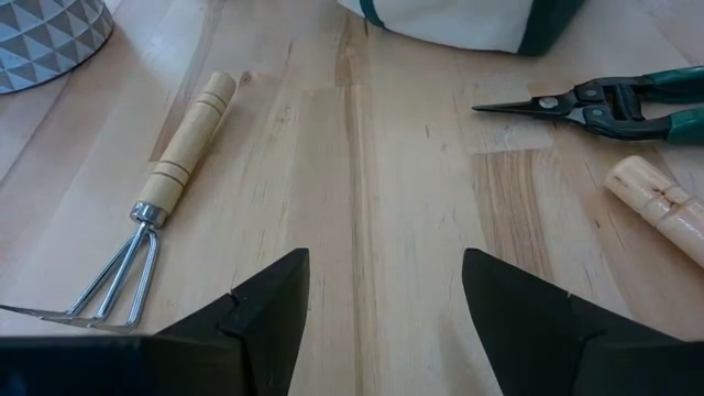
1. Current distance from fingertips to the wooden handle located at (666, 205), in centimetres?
11.4 cm.
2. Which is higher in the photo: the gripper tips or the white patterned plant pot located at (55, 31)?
The white patterned plant pot located at (55, 31).
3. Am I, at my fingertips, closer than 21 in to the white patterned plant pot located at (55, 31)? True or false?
true
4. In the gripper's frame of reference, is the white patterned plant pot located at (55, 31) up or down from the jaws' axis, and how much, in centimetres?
Up 8.4 cm.
